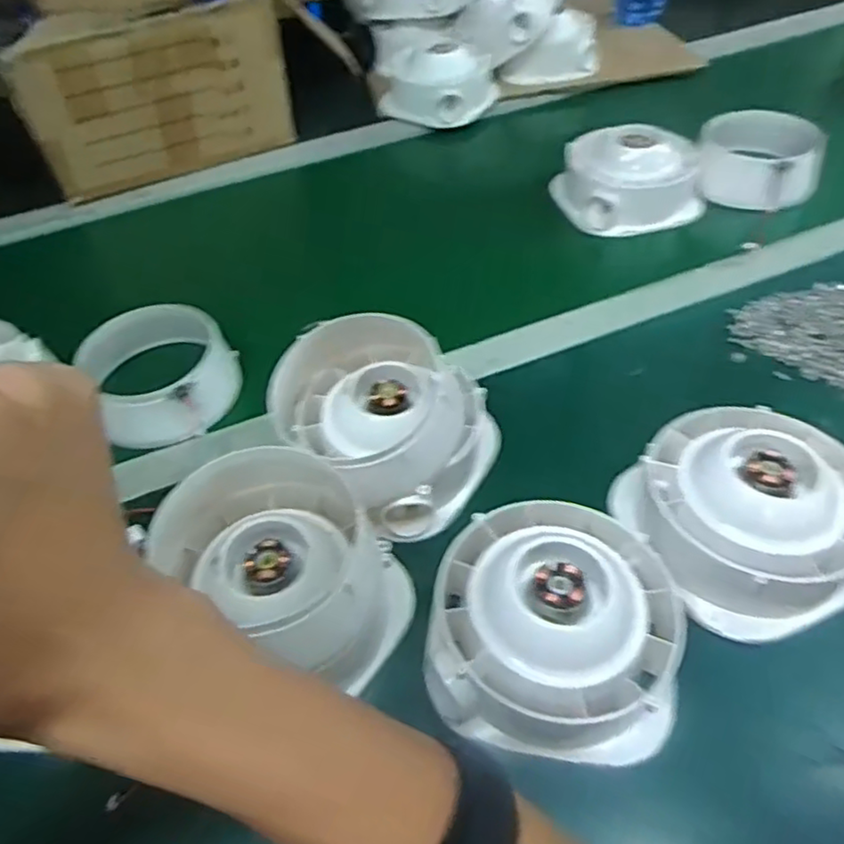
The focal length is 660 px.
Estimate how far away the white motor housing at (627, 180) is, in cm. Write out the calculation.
Endpoints: (550, 181), (698, 181)
Real size: about 15.9 cm
Size in pixels = 698 - 550 = 148 px
Depth = focal length * real size / size in pixels = 660 * 15.9 / 148 = 70.9 cm
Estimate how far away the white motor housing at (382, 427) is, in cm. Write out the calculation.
Endpoints: (299, 334), (470, 499)
Real size: about 16.6 cm
Size in pixels = sqrt((470 - 299)^2 + (499 - 334)^2) = 238 px
Depth = focal length * real size / size in pixels = 660 * 16.6 / 238 = 46.0 cm
